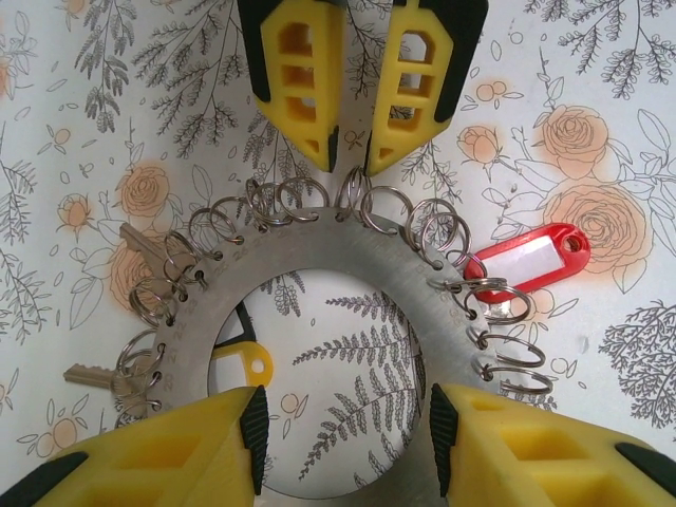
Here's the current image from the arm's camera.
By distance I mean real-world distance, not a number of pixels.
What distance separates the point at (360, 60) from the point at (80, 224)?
16.1 centimetres
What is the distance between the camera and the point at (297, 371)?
16.8 centimetres
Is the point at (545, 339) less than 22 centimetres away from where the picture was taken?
yes
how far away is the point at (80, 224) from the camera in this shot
20.4 centimetres
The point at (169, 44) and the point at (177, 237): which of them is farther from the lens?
the point at (169, 44)
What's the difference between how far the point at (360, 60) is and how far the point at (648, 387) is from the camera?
5.5 centimetres
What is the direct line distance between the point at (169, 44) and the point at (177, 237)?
11.4 centimetres
